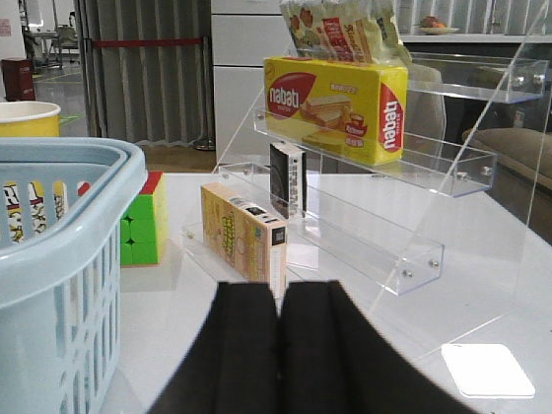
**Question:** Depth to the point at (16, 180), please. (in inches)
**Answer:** 15.1 inches, roughly.

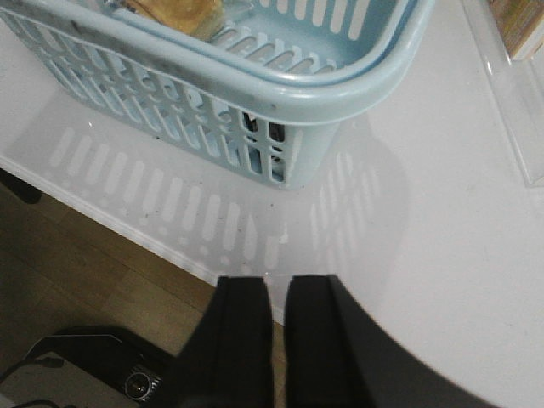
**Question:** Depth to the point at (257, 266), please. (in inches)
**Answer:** 13.7 inches, roughly.

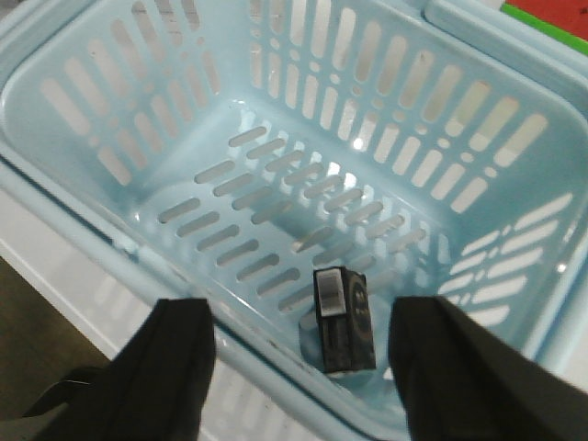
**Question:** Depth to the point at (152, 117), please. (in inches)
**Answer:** 14.1 inches, roughly.

